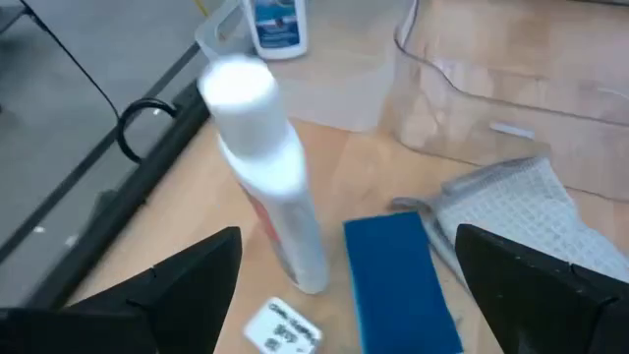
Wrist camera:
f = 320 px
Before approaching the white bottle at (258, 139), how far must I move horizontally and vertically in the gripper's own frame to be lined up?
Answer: left by 1.2 in; up by 1.2 in
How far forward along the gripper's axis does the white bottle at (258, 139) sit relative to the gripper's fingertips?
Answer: 0.6 in
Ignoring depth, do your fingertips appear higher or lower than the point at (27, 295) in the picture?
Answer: higher
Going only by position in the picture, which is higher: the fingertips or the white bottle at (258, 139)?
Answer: the white bottle at (258, 139)
